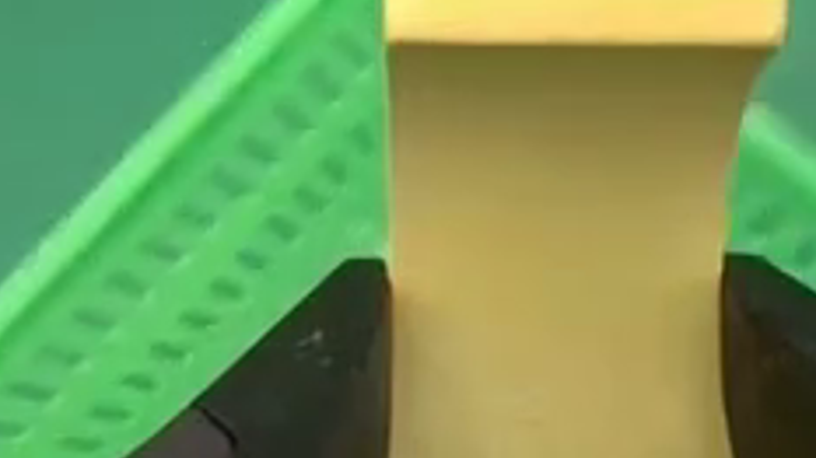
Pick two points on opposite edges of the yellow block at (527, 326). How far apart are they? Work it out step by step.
Real size ≈ 2.6 cm
Opposite edges: (395, 326), (717, 327)
Size in the image = √((717 − 395)² + (327 − 326)²) = 322 px
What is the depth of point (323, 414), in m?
0.072
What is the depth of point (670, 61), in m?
0.084
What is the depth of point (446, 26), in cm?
8.4
